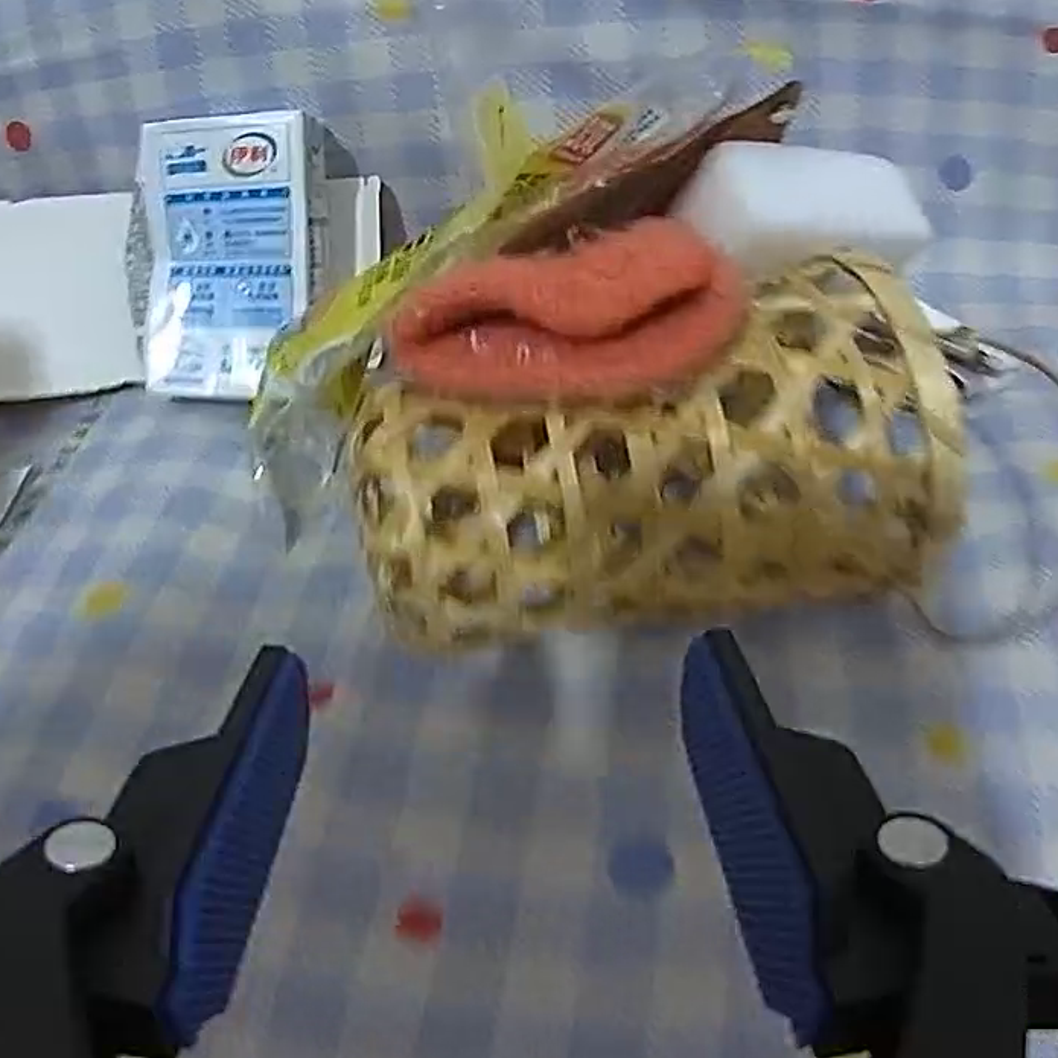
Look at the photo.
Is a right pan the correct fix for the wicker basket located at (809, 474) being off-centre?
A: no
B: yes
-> B: yes
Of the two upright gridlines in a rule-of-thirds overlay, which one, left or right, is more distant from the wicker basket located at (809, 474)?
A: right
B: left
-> B: left
